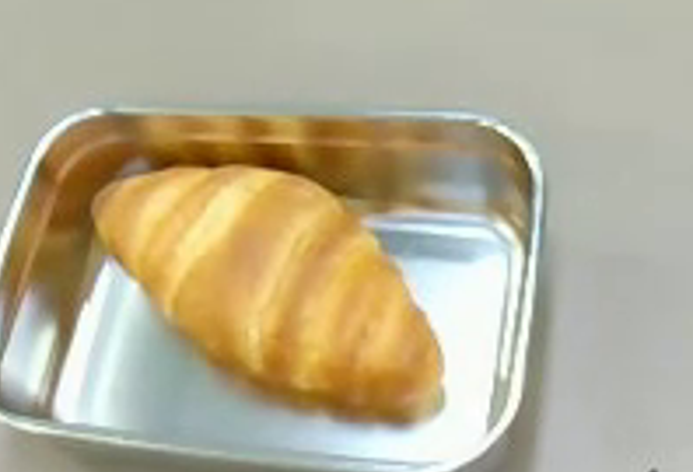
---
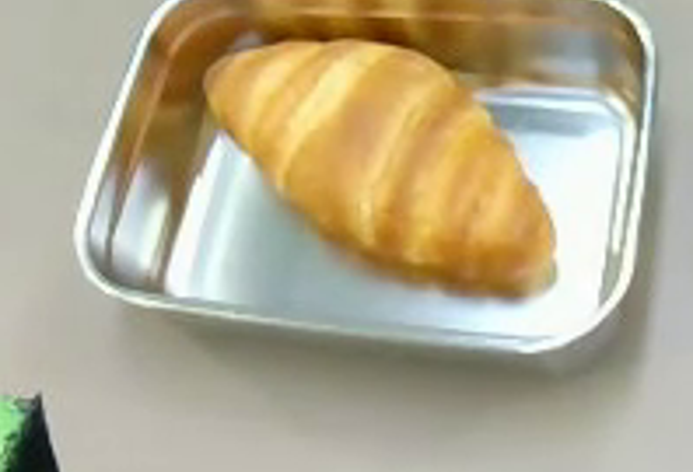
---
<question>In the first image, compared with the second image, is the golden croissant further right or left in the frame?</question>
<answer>Left.</answer>
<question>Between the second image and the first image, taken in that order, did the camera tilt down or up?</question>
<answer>Up.</answer>
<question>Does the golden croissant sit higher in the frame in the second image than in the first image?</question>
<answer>Yes.</answer>
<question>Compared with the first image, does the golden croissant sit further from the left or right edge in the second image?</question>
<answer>Left.</answer>
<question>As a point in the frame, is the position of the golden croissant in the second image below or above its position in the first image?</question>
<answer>Above.</answer>
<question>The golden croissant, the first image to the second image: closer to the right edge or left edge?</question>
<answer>Right edge.</answer>
